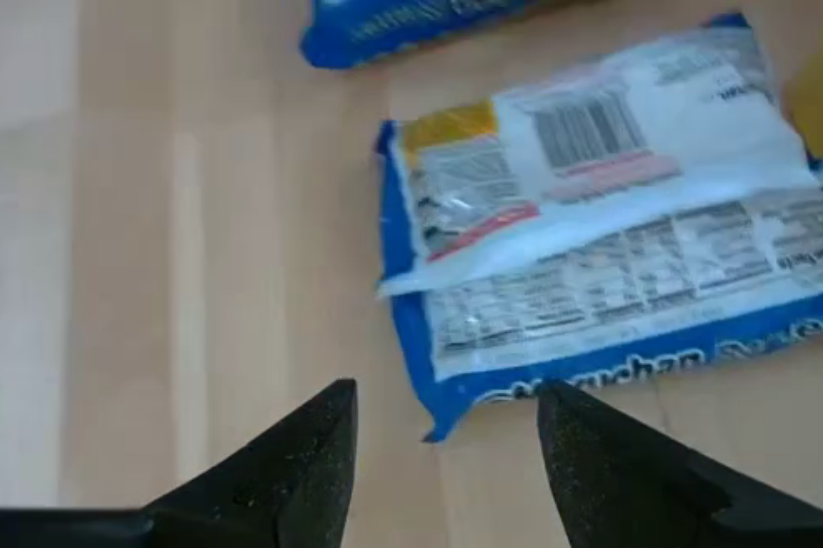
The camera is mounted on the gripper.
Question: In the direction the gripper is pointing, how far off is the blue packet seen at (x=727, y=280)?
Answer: That'd be 4.5 cm.

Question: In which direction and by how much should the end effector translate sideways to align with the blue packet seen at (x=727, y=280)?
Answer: That's 8.1 cm right.

